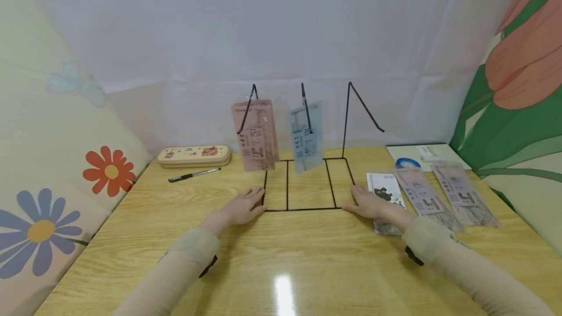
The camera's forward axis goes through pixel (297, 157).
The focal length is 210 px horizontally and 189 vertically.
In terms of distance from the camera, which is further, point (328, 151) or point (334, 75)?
point (328, 151)

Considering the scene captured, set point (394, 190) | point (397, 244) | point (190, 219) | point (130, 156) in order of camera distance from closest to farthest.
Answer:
point (397, 244)
point (190, 219)
point (394, 190)
point (130, 156)

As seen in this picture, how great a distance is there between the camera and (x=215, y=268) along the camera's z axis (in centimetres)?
43.7

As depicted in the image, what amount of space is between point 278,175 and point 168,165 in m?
0.34

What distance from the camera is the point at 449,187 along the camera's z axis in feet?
1.91

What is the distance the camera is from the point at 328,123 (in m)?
0.68

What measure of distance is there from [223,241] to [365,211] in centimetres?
32.8

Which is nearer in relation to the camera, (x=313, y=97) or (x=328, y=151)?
(x=313, y=97)

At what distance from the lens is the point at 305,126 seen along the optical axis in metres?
0.49

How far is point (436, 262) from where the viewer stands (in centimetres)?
34.8

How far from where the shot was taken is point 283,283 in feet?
1.34

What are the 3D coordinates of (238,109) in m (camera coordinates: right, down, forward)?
(-0.125, -0.114, 0.455)

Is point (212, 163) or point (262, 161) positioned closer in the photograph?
point (262, 161)

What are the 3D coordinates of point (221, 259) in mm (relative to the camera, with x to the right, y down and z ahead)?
(-162, 234, 452)

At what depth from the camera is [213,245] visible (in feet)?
1.22

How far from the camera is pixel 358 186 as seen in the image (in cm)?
59.7

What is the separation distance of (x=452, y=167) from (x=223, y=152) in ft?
2.29

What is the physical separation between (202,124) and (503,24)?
2.844ft

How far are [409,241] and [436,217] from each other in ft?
0.62

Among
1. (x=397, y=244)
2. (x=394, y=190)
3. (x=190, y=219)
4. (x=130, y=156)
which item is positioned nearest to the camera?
(x=397, y=244)

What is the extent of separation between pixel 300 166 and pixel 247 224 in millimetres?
209

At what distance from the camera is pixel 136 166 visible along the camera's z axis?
668 mm

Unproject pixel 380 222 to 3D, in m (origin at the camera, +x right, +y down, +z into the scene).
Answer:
(0.199, 0.168, 0.511)
